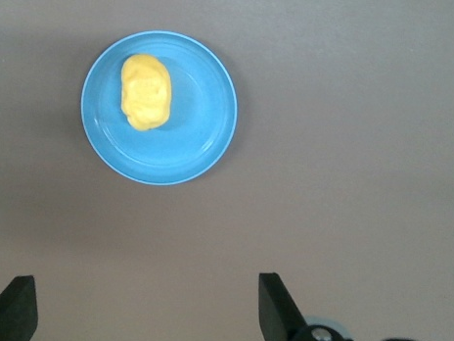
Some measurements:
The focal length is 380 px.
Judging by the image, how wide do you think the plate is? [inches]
7.8 in
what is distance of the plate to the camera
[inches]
19.9 in
